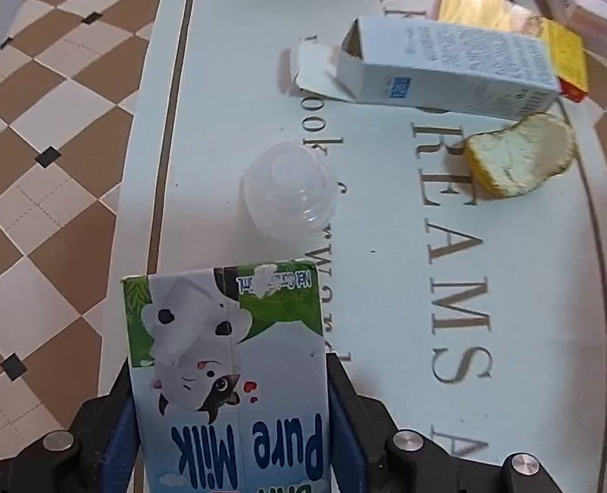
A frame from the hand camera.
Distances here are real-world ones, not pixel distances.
(1) What distance separates the point at x=141, y=492 from the point at x=25, y=157?
Solution: Around 19.7 cm.
(2) I'd like the distance from the camera to the point at x=62, y=279.
Solution: Roughly 17.6 cm.
(3) The point at x=62, y=279 and the point at x=521, y=347: distance?
Solution: About 22.1 cm.
